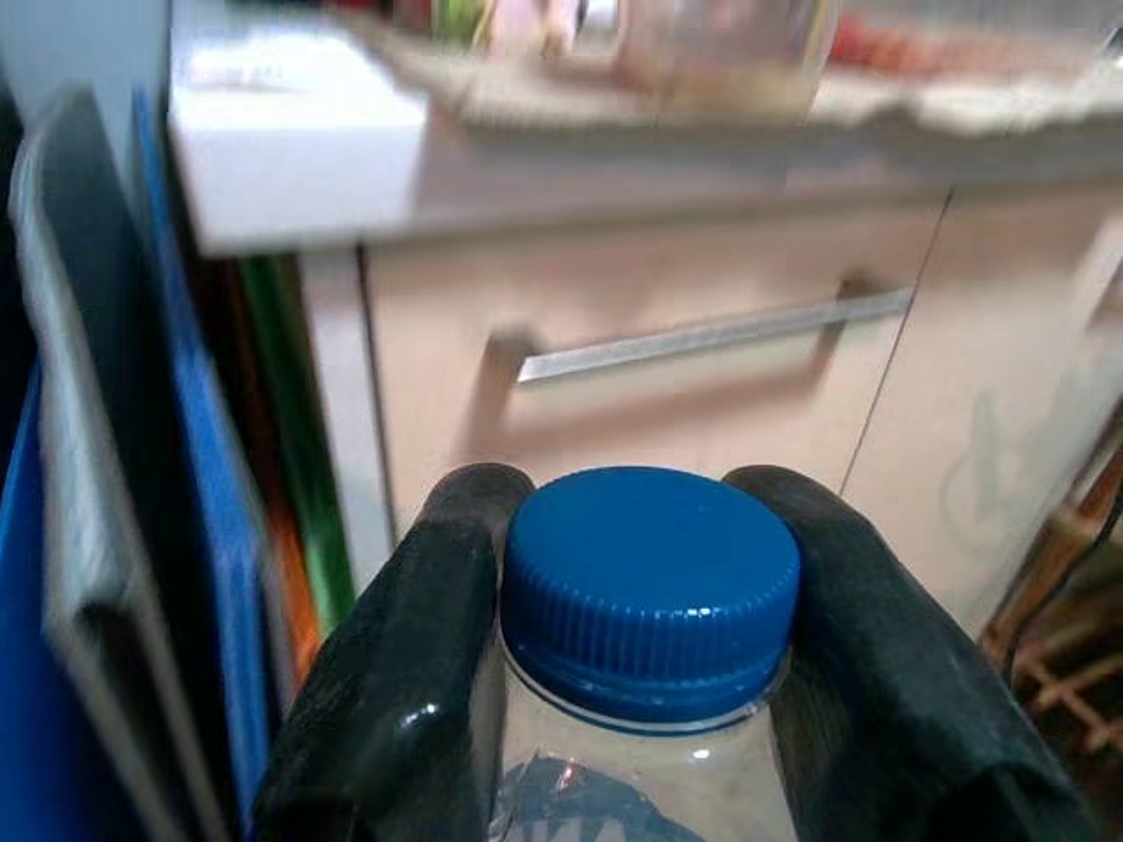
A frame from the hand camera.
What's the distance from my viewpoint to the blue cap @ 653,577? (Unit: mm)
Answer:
67 millimetres, roughly.
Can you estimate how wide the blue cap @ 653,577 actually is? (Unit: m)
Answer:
Best guess: 0.028 metres.
